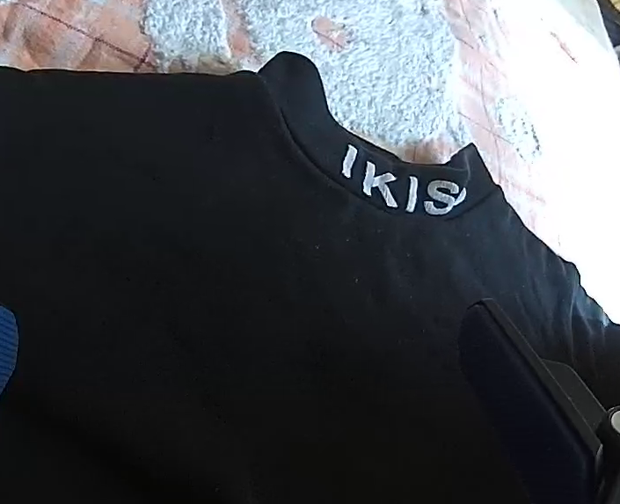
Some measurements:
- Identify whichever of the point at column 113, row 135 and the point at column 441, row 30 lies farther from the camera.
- the point at column 441, row 30
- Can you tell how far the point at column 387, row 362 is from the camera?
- 22 centimetres
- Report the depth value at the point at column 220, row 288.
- 18 centimetres
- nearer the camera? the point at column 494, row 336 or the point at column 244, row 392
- the point at column 494, row 336
